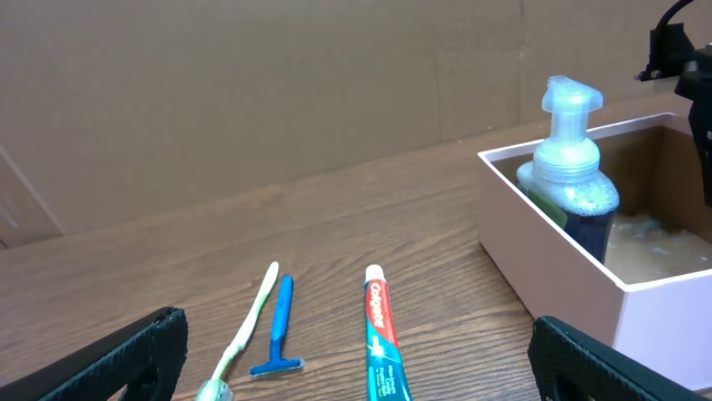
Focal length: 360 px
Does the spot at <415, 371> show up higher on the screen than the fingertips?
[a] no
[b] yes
a
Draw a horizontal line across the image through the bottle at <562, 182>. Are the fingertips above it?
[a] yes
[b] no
b
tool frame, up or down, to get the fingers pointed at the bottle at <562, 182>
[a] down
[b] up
a
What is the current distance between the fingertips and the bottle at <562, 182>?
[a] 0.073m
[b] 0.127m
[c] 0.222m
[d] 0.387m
c
